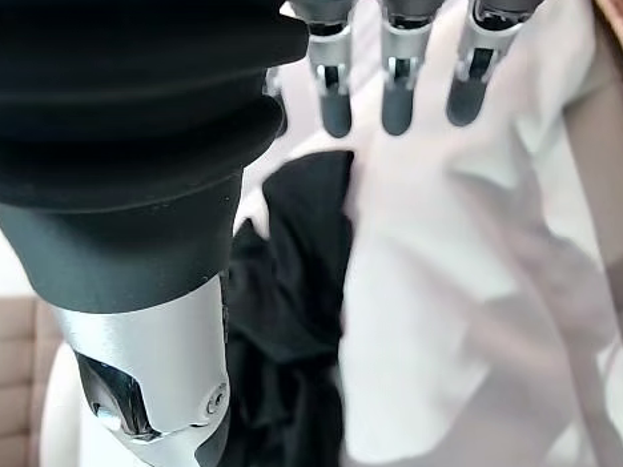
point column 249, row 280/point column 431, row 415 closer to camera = Point column 431, row 415
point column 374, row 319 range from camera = 36.5 cm
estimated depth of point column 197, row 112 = 5.1 cm
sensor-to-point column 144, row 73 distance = 4.4 cm
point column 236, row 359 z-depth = 39.3 cm
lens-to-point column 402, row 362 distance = 34.8 cm
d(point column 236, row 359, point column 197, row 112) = 37.1 cm
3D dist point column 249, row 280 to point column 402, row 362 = 17.4 cm
